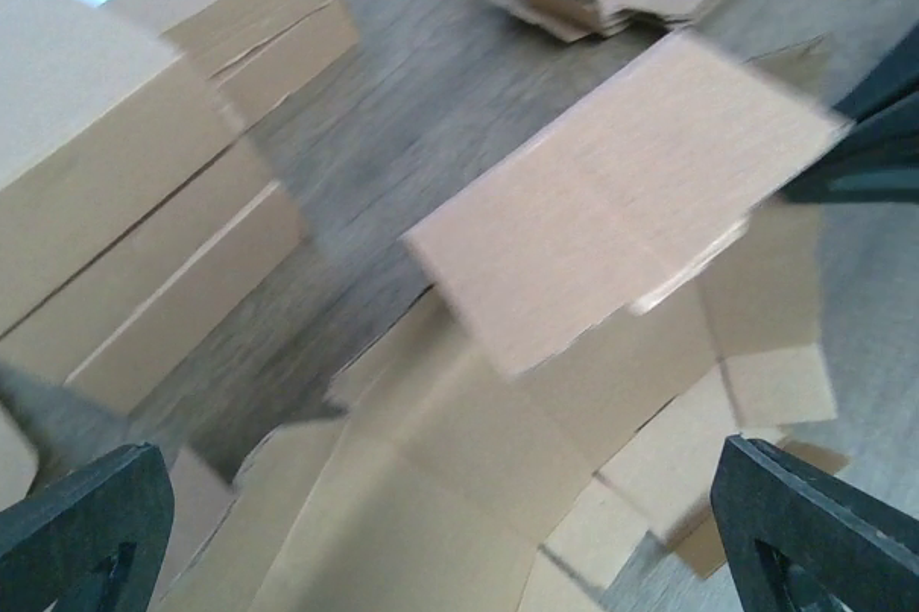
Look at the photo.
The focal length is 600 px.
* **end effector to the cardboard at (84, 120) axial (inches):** 8.2
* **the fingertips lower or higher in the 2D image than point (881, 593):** higher
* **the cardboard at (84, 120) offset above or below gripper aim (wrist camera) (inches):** 0.6 up
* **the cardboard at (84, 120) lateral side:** left
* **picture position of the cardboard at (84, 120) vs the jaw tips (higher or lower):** higher
